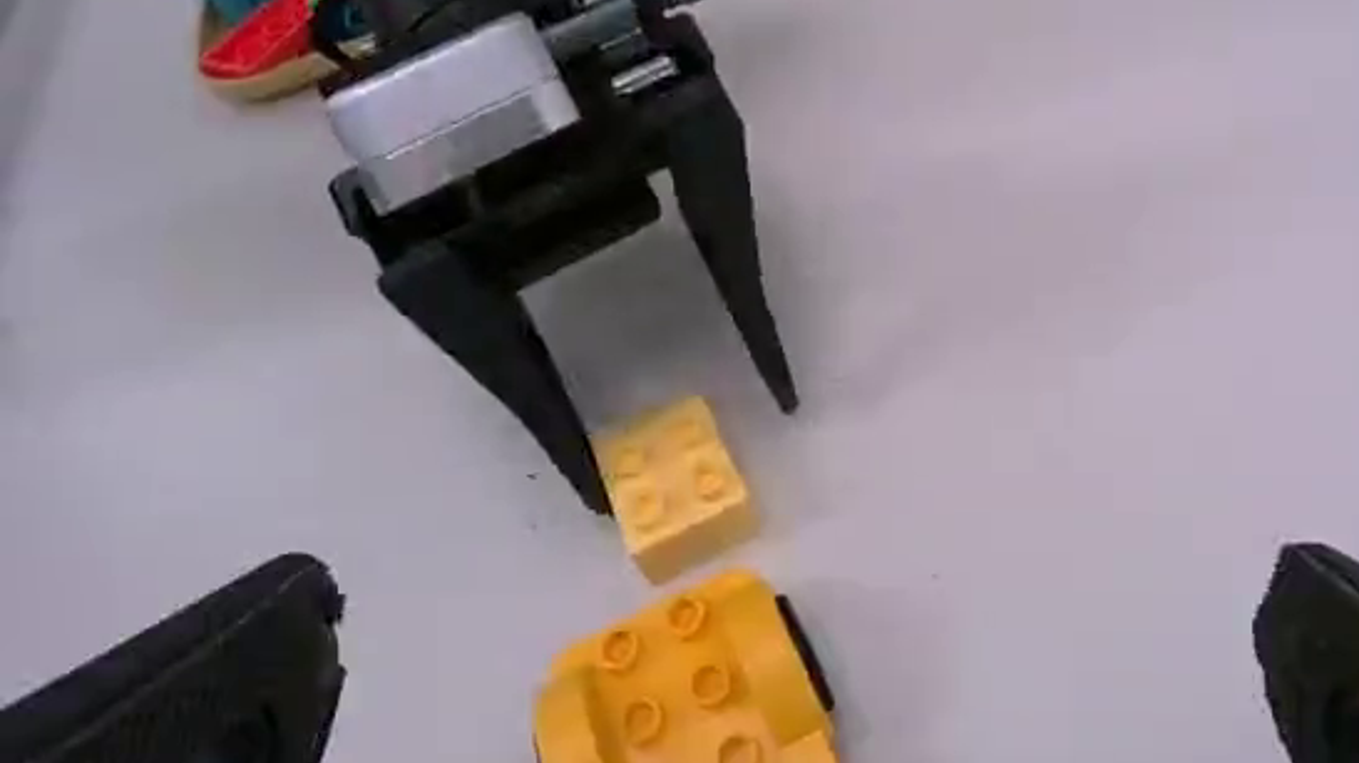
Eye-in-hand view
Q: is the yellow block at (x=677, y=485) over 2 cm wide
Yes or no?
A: yes
